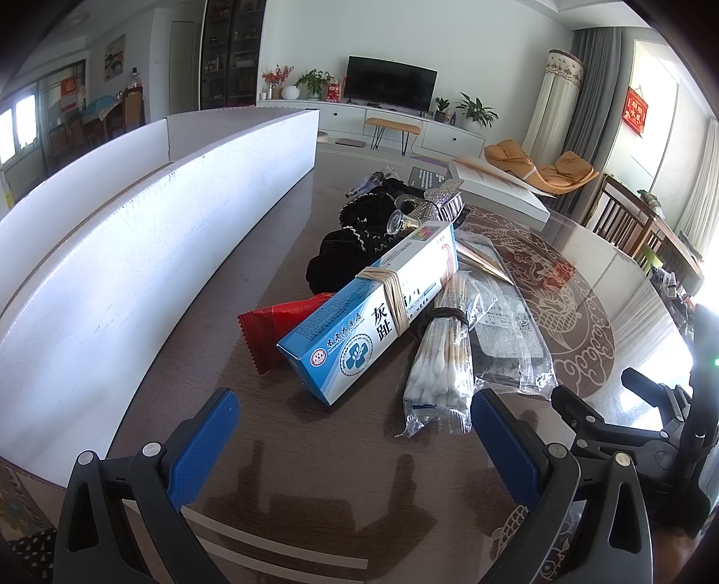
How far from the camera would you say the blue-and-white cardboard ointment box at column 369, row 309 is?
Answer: Roughly 0.146 m from the viewpoint.
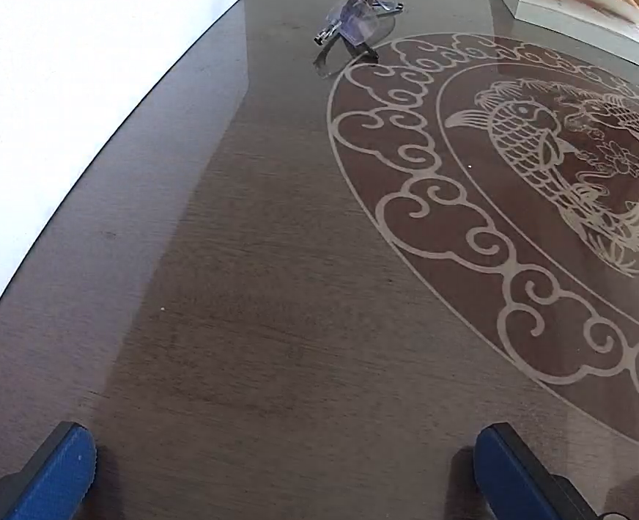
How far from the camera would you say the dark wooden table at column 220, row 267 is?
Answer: Roughly 0.149 m from the viewpoint.
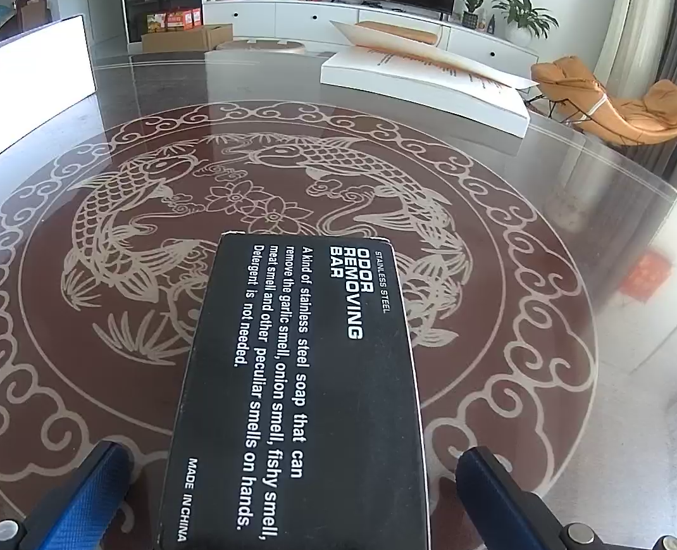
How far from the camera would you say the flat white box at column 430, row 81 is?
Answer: Roughly 0.337 m from the viewpoint.
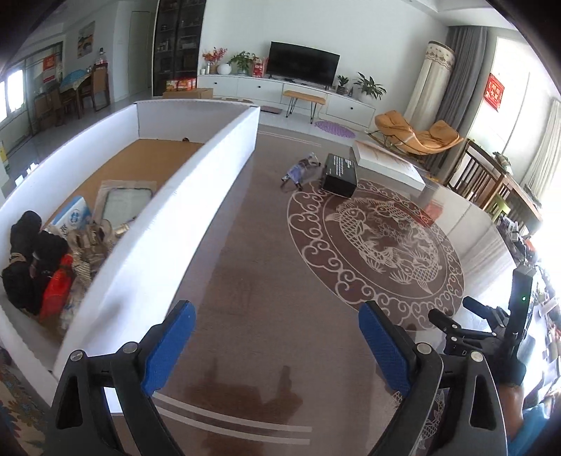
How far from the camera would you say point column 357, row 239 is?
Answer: Roughly 0.295 m from the viewpoint.
